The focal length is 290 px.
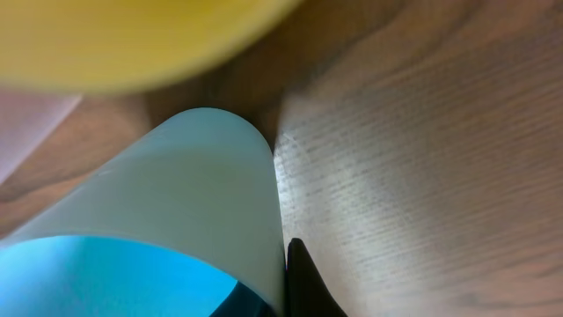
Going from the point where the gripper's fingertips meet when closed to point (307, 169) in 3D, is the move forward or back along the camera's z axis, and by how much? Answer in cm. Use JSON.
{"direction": "forward", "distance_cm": 4.8}

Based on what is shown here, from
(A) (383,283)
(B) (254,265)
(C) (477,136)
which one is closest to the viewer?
(B) (254,265)

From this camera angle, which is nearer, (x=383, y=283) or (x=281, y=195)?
(x=281, y=195)

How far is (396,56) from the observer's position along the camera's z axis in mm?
112

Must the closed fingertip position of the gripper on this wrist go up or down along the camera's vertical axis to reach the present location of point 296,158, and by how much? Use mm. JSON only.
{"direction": "up", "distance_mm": 34}

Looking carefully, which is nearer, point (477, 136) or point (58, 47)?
point (58, 47)

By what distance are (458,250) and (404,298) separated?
5.8cm

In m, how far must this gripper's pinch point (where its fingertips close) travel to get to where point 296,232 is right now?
0.075

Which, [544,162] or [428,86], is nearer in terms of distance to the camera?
[428,86]

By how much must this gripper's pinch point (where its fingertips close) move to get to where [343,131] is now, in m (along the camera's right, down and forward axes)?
(0.030, -0.047, 0.036)

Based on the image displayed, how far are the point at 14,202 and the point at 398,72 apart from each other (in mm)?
206

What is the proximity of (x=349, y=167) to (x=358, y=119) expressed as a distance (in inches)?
1.05

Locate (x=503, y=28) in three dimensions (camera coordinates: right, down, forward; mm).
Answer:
(85, -48, 106)

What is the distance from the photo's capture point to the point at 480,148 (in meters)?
0.136

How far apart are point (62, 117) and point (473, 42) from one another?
17.5cm

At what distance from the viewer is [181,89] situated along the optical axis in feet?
0.392

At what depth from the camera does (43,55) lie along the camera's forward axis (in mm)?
112

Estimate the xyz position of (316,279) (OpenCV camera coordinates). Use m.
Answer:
(0.009, 0.030, 0.069)

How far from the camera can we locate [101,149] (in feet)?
0.446

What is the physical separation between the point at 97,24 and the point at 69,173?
0.079 meters

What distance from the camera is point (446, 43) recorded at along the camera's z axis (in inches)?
4.31

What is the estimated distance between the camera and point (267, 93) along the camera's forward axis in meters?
0.121

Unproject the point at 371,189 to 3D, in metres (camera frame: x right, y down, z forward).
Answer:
(0.049, 0.017, 0.150)

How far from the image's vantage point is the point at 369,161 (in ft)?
0.460

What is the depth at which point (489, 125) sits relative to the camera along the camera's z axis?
0.424 feet

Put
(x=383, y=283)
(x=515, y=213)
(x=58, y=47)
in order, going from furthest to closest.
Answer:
1. (x=383, y=283)
2. (x=515, y=213)
3. (x=58, y=47)
